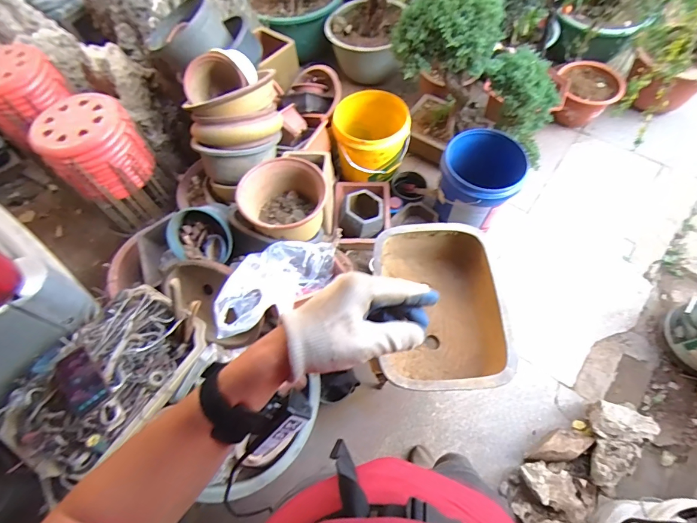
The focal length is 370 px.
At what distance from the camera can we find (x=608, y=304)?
4.653ft

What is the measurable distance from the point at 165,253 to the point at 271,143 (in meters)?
0.52

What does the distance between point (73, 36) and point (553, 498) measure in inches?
91.43

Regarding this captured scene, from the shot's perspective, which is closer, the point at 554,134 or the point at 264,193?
the point at 264,193

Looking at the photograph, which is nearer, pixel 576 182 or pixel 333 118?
pixel 333 118

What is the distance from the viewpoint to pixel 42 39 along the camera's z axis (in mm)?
1307

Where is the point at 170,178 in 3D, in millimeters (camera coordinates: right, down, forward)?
(-692, -324, 1439)

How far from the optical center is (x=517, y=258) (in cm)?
149.2

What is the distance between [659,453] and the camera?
129.1 cm

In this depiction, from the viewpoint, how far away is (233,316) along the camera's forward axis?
92.1cm

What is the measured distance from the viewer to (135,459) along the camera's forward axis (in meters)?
0.32

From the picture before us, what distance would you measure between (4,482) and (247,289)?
3.405ft

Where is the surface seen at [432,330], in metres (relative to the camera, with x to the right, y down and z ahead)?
(0.253, 0.206, 1.117)

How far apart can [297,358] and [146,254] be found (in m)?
1.11

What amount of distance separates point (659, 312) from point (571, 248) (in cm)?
38.7

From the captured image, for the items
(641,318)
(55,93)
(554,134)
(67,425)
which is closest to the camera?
(67,425)

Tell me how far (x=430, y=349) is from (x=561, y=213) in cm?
100.6

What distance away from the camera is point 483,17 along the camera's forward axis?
3.614 ft

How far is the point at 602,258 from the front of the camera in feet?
5.07

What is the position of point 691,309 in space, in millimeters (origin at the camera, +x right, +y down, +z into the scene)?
(1178, 165, 1275)

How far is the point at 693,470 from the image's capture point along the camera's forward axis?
1.24 meters

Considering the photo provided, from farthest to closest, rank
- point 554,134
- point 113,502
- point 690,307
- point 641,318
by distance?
point 554,134 > point 641,318 > point 690,307 > point 113,502

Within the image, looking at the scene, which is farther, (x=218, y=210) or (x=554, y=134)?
(x=554, y=134)
